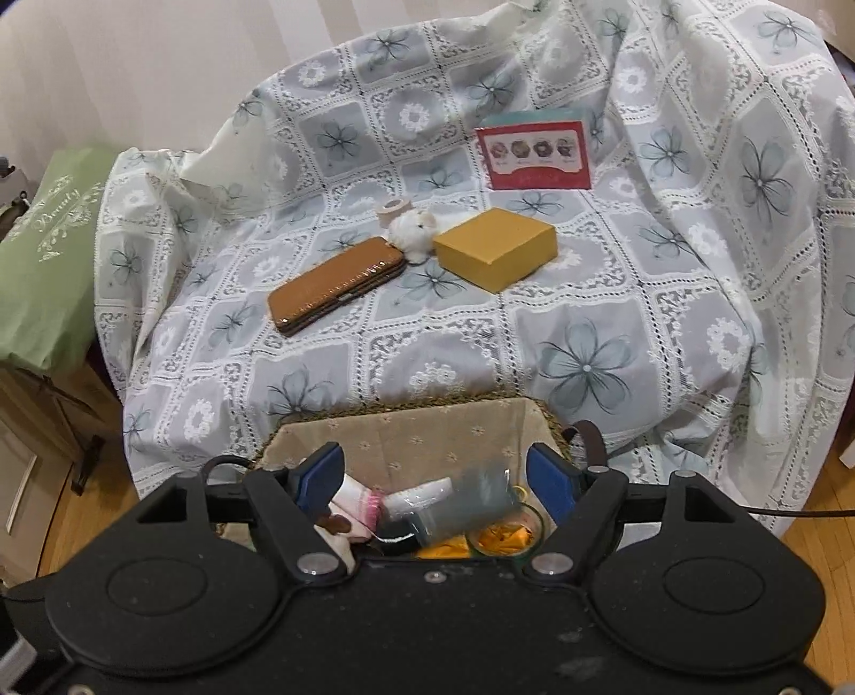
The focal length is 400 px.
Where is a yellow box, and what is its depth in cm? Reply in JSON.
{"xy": [494, 249], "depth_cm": 33.9}
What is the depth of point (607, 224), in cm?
37.1
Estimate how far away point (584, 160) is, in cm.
42.1
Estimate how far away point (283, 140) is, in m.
0.539
